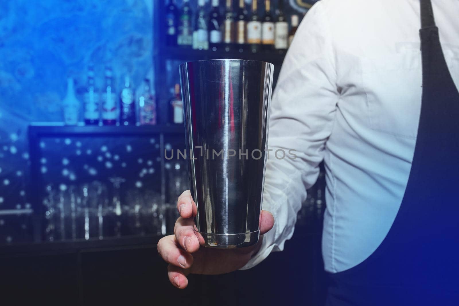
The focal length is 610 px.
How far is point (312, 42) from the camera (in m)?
1.665
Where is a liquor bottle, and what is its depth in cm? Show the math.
Location: (91, 100)
Edge pixels: (90, 65), (92, 124)
Span in the image = √((92 - 90)² + (124 - 65)²) = 59 px
Actual span ≈ 30.0 cm
Distance from the camera = focal length × actual span / span in the image = 610 × 30.0 / 59 = 310.2 cm
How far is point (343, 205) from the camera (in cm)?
169.5
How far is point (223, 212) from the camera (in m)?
0.942
